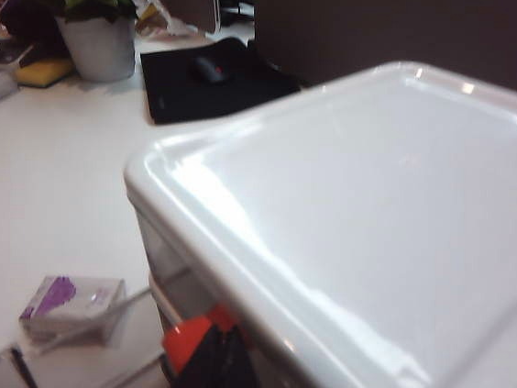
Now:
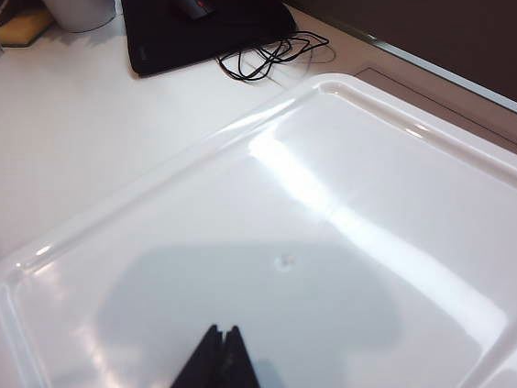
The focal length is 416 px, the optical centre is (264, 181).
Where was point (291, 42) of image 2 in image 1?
hidden
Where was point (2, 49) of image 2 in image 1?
[18, 88]
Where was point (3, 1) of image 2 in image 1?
[28, 47]
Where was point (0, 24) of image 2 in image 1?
[22, 65]
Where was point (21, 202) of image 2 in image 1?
[27, 219]
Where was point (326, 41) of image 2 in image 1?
hidden
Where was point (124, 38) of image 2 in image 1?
[143, 92]
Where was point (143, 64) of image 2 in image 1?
[160, 112]
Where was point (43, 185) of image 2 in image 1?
[52, 206]
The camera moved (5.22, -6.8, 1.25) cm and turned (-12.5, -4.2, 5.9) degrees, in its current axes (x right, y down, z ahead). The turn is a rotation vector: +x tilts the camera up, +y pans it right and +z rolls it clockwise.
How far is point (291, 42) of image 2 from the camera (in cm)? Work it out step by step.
In image 1: hidden, so can't triangulate
Depth by eye: about 70.8 cm
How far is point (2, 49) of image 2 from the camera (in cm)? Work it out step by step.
In image 1: (18, 88)
Lens distortion: small
Without the rotation = (18, 88) rotated by (12.5, 4.2, -5.9) degrees = (30, 18)
Parallax in y = 18 - 49 = -31 px
Pixels from centre = 18 - 181 = -163 px
Depth = (focal length * move down - pixels from centre * move ahead) / parallax = (416 * (-6.8) - (-163) * 1.25) / (-31) = (-2828.8 - (-203.75)) / (-31) = -2625.05 / (-31) = 84.7 cm
